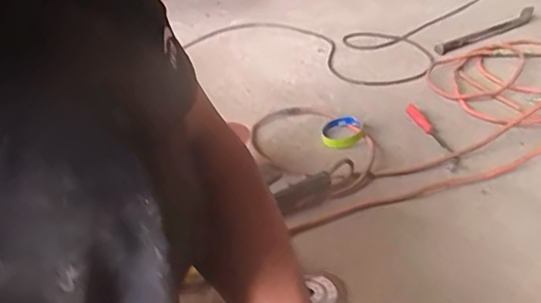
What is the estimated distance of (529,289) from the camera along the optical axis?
640mm

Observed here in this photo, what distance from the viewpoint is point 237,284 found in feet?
1.299

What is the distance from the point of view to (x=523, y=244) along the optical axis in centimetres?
72.7

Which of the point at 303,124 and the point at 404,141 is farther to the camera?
the point at 303,124

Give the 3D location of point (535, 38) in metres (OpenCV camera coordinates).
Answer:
(0.692, -0.296, 1.325)

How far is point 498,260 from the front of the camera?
0.696m

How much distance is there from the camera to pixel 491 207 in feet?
2.652

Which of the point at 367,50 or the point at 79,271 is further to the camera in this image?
the point at 367,50

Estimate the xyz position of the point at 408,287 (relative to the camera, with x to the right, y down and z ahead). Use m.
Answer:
(0.184, 0.181, 0.678)

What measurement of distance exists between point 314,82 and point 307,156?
26.3 cm

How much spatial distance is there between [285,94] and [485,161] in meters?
0.458

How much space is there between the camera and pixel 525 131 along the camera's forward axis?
3.119 feet

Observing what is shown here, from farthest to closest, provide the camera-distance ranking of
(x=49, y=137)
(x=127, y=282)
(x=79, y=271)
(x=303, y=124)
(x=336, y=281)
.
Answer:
(x=303, y=124) → (x=336, y=281) → (x=127, y=282) → (x=79, y=271) → (x=49, y=137)

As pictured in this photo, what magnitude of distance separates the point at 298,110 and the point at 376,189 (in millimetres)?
294

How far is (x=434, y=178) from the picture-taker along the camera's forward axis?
2.839 ft

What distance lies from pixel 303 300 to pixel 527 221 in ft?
1.741

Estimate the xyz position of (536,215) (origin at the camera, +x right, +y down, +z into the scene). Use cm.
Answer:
(41.4, 10.0, 79.0)

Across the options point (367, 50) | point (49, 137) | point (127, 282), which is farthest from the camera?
point (367, 50)

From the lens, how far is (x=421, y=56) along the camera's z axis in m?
1.248

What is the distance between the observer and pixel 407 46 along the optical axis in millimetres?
1313

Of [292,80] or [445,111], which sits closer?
[445,111]

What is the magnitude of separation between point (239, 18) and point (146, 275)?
1438 millimetres

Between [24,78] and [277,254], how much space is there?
245 mm
